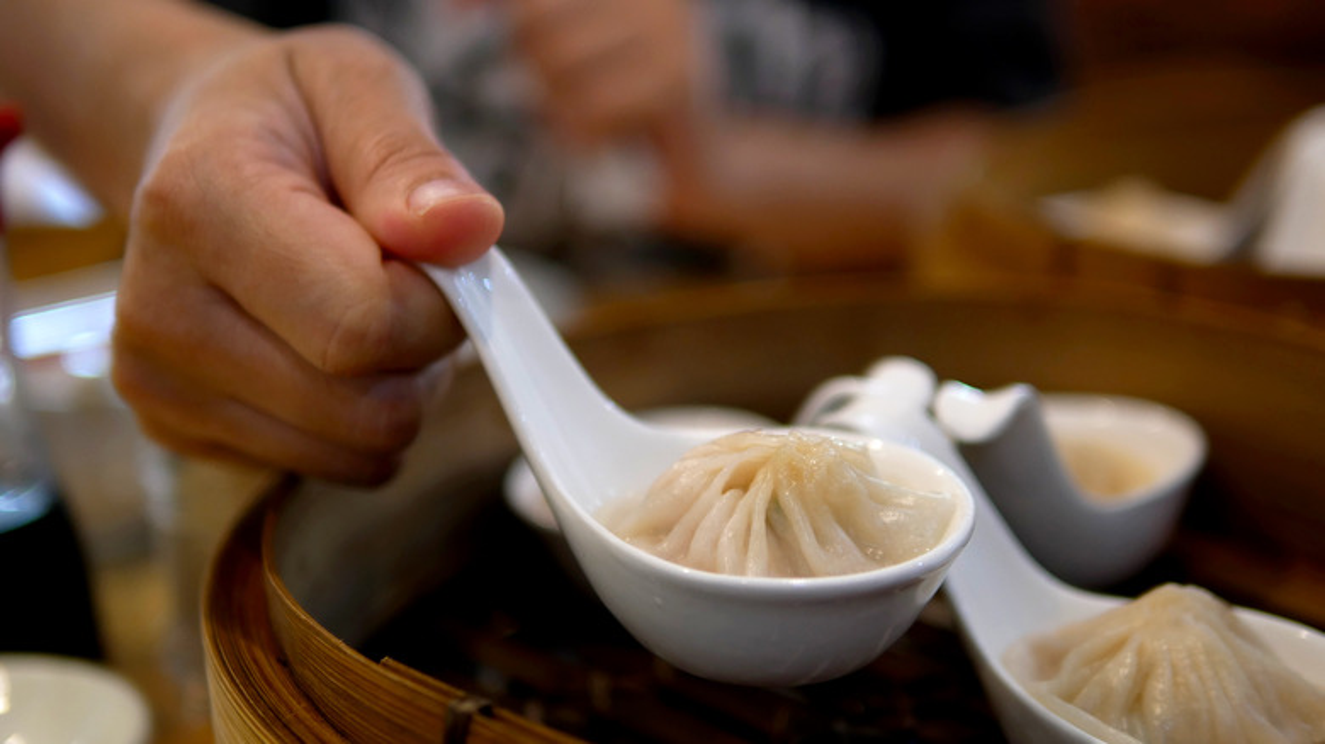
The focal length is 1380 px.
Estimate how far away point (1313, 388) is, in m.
0.280
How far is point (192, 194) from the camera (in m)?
0.219
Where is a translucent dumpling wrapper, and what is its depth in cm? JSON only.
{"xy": [780, 508], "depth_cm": 21.1}
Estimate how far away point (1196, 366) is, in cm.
30.2
